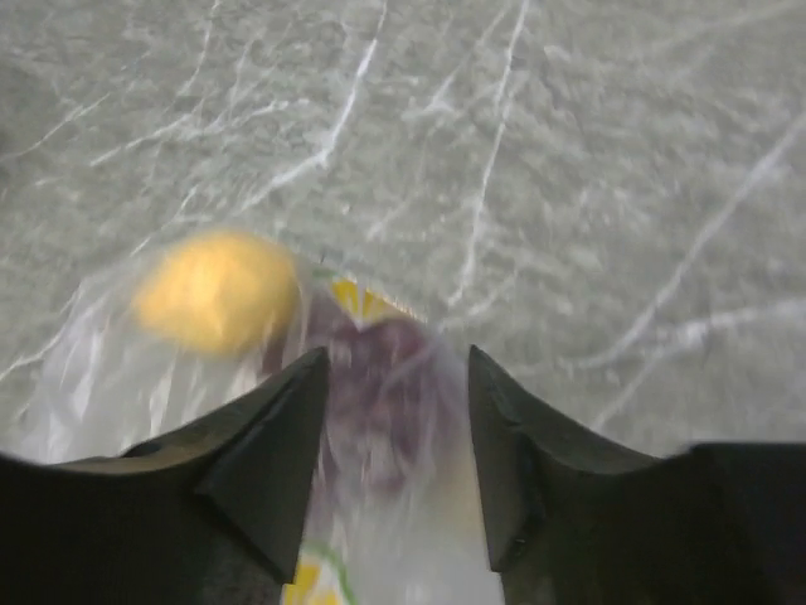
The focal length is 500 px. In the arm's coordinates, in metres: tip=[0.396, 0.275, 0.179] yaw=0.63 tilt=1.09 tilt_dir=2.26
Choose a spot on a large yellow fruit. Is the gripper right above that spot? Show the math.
Large yellow fruit: at (222, 293)
Going straight down, the gripper lands at: (437, 385)
Offset right in the image ≈ -0.110 m
Offset up in the image ≈ 0.046 m
Image right, in the arm's axes = (cos(yaw), sin(yaw)) = (cos(0.63), sin(0.63)) = (0.808, 0.589)
Image up, in the arm's axes = (-sin(yaw), cos(yaw)) = (-0.589, 0.808)
Move = offset right × image right + offset up × image up = -0.110 × (0.808, 0.589) + 0.046 × (-0.589, 0.808) = (-0.116, -0.028) m
New position = tip + move = (0.396, 0.275) + (-0.116, -0.028) = (0.280, 0.247) m
Distance to move = √((-0.116)² + (-0.028)²) = 0.119 m
Lined up (within 0.02 m)? 0.119 ≥ 0.02, so no
